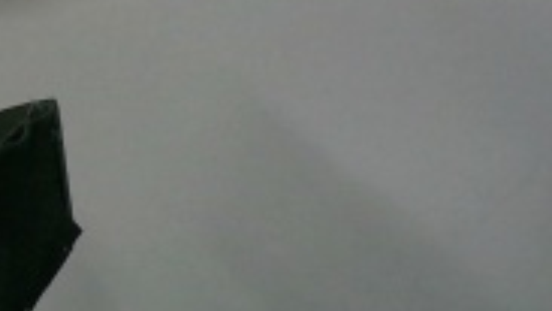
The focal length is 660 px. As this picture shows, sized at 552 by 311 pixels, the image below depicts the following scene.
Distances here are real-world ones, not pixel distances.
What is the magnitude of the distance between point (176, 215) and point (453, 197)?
2.10 inches

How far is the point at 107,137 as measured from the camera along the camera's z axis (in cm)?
14.4

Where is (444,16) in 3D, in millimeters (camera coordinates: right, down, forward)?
(37, -30, 139)

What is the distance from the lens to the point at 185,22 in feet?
0.507

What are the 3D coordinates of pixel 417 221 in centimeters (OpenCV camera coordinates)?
(2.6, 1.2, 12.0)

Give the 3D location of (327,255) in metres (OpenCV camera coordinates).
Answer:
(0.010, 0.018, 0.122)

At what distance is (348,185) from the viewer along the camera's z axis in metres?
0.127

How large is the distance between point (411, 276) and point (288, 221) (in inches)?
0.98

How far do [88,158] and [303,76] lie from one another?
0.048 meters

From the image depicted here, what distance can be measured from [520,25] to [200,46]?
7.1 cm

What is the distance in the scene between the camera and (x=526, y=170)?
4.73 inches

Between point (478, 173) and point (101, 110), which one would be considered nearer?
point (478, 173)

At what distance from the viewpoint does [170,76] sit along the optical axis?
0.148 metres

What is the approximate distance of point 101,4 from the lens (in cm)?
16.3

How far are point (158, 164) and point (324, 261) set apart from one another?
41 mm

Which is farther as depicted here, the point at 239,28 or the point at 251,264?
the point at 239,28

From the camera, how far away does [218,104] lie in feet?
0.466

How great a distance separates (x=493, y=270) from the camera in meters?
0.114

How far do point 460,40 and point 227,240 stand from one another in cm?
6.3

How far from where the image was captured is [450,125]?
0.127 metres
